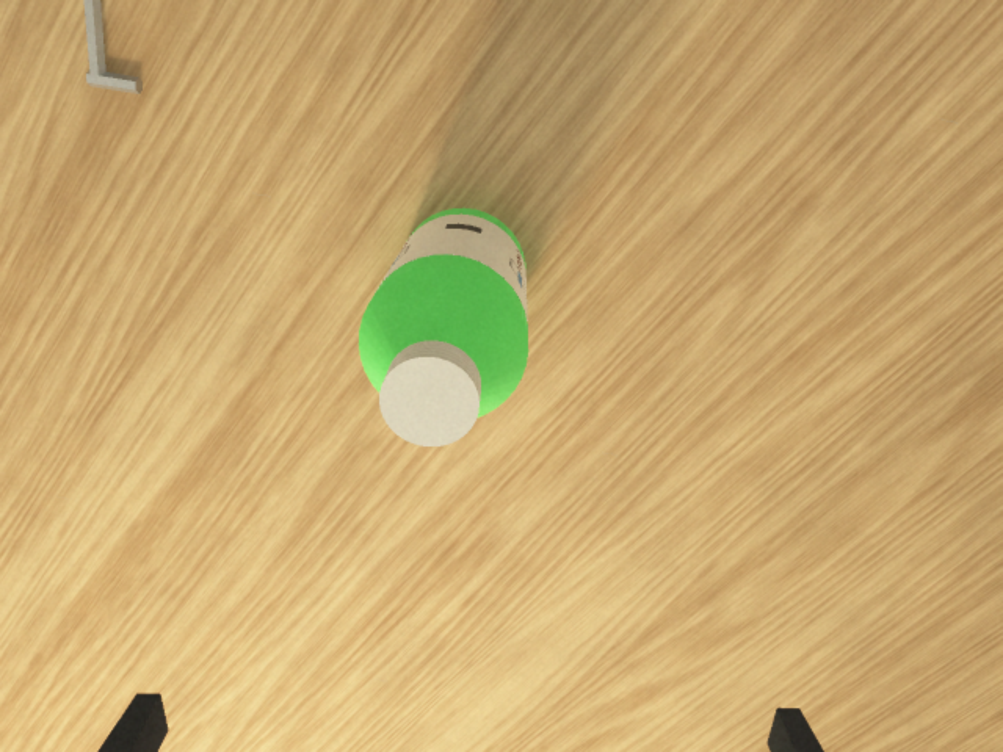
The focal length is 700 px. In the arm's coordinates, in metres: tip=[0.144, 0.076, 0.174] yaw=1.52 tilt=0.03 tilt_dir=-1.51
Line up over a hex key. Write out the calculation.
Hex key: at (97, 55)
Where the gripper would land: (494, 395)
Gap right in the picture ~ -0.176 m
Gap up in the picture ~ 0.100 m
Picture right, in the arm's axes = (cos(yaw), sin(yaw)) = (cos(1.52), sin(1.52)) = (0.051, 0.999)
Picture up, in the arm's axes = (-sin(yaw), cos(yaw)) = (-0.999, 0.051)
Move = gap right * picture right + gap up * picture up = -0.176 * (0.051, 0.999) + 0.100 * (-0.999, 0.051) = (-0.109, -0.171) m
Goal = tip + move = (0.144, 0.076) + (-0.109, -0.171) = (0.035, -0.095) m
Distance to move = sqrt((-0.109)**2 + (-0.171)**2) = 0.203 m
Lined up before the move (within 0.02 m)? 0.203 >= 0.02, so no
